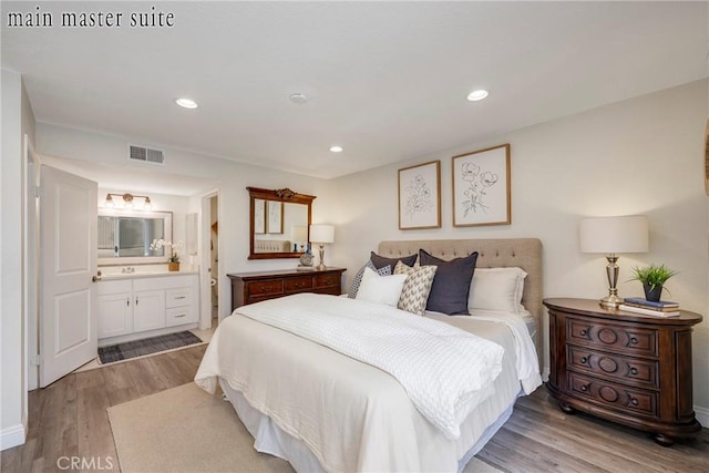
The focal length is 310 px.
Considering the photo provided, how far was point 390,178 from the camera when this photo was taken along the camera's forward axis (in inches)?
168

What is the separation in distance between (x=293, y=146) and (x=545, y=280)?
293 cm

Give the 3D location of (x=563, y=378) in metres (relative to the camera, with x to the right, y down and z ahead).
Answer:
(1.57, 1.06, 2.33)

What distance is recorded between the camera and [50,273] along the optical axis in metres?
2.82

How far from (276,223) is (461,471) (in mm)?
3617

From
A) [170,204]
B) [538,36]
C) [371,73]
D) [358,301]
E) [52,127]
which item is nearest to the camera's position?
[538,36]

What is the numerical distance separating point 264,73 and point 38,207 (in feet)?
8.13

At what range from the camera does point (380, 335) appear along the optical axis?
178cm

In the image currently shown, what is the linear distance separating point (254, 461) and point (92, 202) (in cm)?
323

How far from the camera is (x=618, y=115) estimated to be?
2488 millimetres

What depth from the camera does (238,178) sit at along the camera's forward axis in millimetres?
4141

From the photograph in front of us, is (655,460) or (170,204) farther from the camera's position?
(170,204)

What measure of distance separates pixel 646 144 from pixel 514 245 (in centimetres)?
121

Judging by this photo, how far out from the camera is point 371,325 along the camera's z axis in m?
1.90

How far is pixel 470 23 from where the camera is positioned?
5.19 ft

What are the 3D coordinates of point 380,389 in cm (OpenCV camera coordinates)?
(11, 65, 131)

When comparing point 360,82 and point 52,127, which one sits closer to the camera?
point 360,82

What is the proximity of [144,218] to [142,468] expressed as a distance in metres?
3.99

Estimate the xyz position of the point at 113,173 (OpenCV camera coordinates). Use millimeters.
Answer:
(-2835, -743, 3645)

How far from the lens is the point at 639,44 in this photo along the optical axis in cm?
177

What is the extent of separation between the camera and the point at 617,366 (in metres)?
2.08

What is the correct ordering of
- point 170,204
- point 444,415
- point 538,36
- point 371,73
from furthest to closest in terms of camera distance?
point 170,204 → point 371,73 → point 538,36 → point 444,415

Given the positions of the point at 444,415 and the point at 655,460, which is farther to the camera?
the point at 655,460
